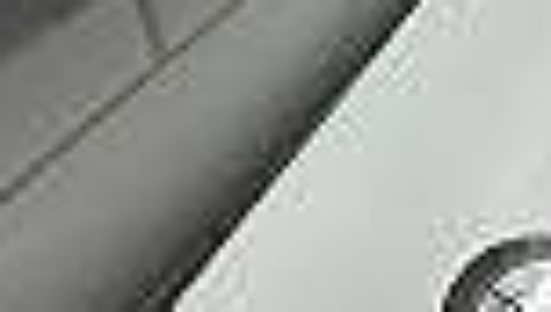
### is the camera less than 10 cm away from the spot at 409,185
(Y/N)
N

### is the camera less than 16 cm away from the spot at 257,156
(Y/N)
N

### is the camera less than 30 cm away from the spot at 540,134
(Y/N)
Y

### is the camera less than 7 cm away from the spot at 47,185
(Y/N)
N

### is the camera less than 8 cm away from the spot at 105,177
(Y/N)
N

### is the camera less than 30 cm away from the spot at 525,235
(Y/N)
Y

